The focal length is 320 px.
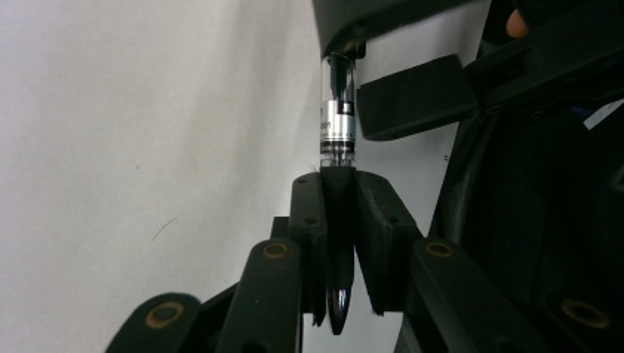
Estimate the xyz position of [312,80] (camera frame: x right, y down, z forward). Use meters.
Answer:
(0.000, -0.047, 0.159)

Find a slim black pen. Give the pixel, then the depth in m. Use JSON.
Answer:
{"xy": [340, 117], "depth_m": 0.091}

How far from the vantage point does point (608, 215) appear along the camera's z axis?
192 mm

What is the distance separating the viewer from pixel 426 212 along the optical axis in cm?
16.4

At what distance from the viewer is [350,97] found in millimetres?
93

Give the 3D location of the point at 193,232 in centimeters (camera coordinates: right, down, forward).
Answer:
(-5.5, 2.6, 14.9)

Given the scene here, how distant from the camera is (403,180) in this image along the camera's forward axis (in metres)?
0.16

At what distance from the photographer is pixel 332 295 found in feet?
0.30

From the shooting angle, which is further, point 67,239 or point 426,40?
point 426,40

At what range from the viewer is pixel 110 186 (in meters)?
0.14

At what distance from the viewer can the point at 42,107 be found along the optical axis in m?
0.14

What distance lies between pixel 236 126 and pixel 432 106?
0.09 m

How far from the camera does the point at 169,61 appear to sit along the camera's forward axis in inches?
5.91

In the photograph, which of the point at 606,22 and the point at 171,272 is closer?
the point at 606,22

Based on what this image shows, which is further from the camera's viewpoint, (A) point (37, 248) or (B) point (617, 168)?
(B) point (617, 168)

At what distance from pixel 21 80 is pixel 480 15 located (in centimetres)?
22.7

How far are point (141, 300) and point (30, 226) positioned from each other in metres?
0.06

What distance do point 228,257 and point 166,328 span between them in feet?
0.33
